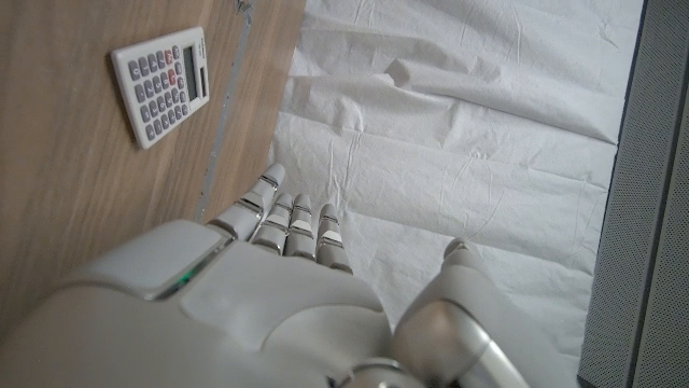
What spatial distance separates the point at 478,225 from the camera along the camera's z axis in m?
0.58

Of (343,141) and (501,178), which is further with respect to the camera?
(501,178)

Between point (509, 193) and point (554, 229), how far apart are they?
0.488ft

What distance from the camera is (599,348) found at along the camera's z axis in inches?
24.29

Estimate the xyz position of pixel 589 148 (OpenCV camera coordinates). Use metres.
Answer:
(0.652, -0.124, 0.623)

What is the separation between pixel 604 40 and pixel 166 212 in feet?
3.39

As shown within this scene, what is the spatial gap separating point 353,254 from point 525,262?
43.9 cm

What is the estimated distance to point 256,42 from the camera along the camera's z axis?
12.50 inches

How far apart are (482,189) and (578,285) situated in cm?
34.9

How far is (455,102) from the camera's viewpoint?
0.58 meters

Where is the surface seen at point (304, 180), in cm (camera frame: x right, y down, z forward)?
(-8.0, -4.0, 53.1)

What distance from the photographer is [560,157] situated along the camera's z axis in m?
0.61

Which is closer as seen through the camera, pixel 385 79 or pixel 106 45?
pixel 106 45

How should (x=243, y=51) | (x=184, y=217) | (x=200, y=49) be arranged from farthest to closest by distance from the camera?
(x=243, y=51), (x=184, y=217), (x=200, y=49)

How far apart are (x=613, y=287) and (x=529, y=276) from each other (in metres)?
0.22

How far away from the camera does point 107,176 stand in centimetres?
14.6

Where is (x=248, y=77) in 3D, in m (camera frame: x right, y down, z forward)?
(-0.122, -0.150, 0.317)

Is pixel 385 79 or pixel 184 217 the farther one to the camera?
pixel 385 79

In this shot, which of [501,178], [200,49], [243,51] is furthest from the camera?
[501,178]

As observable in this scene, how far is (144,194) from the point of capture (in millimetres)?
182

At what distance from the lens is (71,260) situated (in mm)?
138

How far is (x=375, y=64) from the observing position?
1.814 ft

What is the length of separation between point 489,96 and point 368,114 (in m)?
0.30
